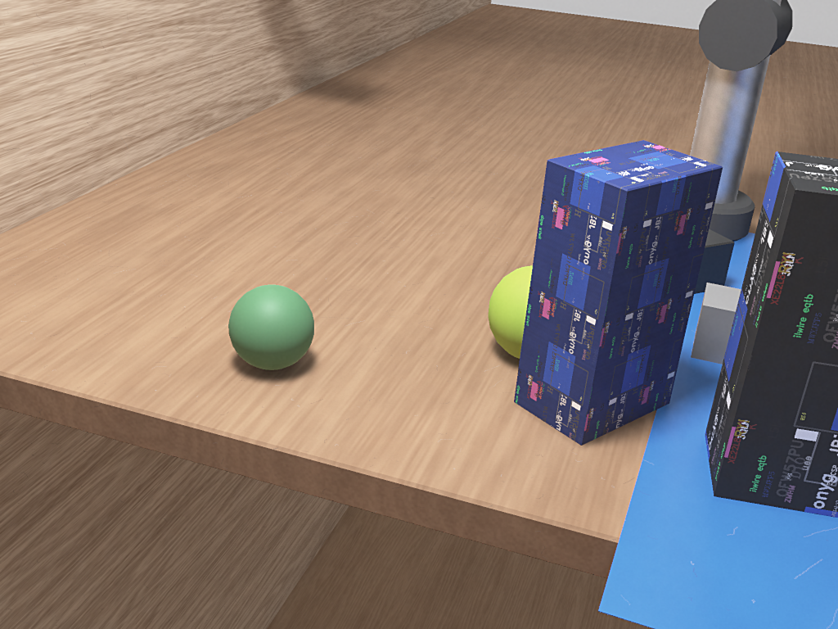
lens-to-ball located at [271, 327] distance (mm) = 605
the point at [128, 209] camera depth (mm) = 884
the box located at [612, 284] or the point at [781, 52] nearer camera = box located at [612, 284]
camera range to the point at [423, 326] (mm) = 713
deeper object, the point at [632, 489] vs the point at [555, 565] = point at [555, 565]
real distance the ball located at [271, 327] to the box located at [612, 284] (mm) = 219
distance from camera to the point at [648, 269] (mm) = 552
